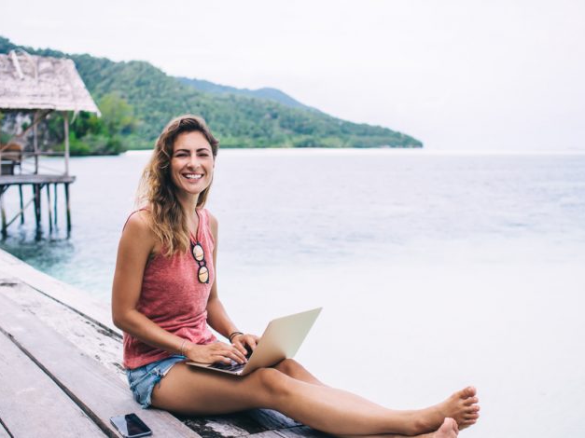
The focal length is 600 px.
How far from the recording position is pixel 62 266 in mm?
12265

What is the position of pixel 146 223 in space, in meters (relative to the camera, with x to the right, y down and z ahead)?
(-0.53, 0.02, 2.17)

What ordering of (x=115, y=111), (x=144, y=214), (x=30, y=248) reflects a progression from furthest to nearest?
(x=115, y=111) > (x=30, y=248) > (x=144, y=214)

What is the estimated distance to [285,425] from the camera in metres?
2.15

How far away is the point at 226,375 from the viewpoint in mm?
2120

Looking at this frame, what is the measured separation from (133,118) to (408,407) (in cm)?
6687

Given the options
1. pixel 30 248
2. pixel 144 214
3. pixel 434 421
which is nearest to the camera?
pixel 434 421

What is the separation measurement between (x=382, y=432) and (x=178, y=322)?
87cm

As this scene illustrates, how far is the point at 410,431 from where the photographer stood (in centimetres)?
189

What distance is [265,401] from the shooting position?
2085 millimetres

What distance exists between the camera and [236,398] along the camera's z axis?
212 cm

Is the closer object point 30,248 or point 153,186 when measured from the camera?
point 153,186

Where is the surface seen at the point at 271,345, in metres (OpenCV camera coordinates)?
(-0.07, 0.43, 2.06)

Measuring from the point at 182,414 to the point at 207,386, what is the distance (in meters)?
0.18

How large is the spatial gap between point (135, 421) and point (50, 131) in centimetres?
6283

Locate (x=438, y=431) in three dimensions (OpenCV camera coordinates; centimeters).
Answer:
(44, 65, 182)

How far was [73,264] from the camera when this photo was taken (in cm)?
1261

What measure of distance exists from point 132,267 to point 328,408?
85 centimetres

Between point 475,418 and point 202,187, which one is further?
point 202,187

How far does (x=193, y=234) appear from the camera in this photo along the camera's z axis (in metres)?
2.39

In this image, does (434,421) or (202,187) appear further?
(202,187)

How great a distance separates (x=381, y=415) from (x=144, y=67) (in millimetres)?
79882

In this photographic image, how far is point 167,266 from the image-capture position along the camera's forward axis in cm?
224
